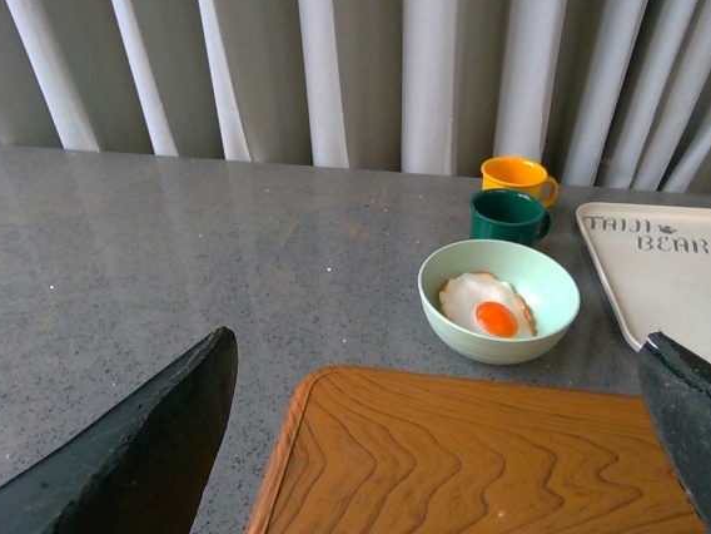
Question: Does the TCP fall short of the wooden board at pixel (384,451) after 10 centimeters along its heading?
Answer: yep

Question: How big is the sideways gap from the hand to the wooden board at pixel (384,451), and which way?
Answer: 1.1 centimeters to the left

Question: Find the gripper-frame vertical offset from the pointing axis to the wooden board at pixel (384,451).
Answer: 20.8 centimeters down

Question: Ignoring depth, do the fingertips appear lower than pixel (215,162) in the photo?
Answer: yep

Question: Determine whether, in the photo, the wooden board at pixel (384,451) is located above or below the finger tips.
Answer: below

